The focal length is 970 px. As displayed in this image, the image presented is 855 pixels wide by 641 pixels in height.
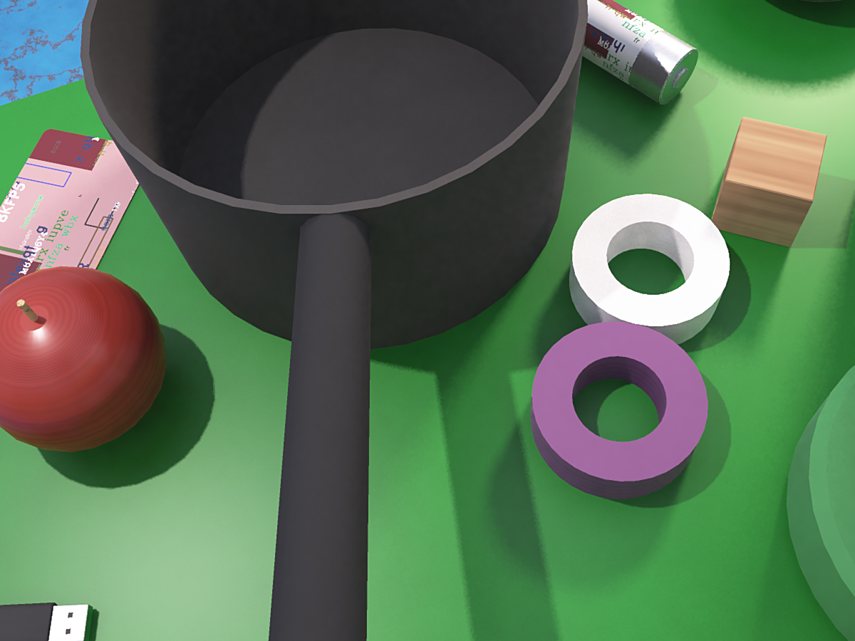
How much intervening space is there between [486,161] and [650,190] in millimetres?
128

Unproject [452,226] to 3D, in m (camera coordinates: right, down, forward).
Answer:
(0.008, -0.030, 0.307)

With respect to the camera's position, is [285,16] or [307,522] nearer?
[307,522]

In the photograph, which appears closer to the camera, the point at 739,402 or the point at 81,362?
the point at 81,362

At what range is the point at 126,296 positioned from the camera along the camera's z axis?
33.2 centimetres

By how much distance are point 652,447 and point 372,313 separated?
0.106m

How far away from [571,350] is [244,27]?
0.665 ft

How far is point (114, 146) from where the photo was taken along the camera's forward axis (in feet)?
1.386

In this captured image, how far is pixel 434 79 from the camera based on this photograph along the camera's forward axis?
424mm

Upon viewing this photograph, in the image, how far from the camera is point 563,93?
0.303 meters

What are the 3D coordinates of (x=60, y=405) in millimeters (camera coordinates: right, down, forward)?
(-118, 28, 312)

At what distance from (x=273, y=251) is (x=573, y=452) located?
11.9 centimetres

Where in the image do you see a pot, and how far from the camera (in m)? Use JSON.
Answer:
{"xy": [350, 139], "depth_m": 0.411}

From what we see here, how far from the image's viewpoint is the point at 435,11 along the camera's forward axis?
424mm

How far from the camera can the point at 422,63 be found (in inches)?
16.89

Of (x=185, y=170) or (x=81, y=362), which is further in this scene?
(x=185, y=170)

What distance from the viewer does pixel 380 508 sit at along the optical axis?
1.110 feet

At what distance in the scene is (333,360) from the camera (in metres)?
0.250
